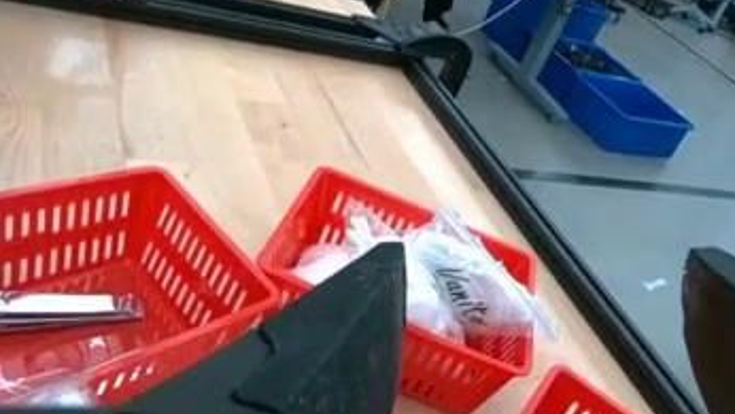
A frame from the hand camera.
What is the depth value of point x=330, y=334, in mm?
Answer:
76 mm
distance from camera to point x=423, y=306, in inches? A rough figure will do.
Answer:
15 in
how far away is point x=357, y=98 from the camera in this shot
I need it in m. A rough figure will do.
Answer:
0.67 m
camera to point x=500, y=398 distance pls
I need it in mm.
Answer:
414 mm
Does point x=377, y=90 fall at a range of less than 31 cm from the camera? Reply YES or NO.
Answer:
NO
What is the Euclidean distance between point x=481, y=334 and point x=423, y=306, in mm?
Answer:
39 mm
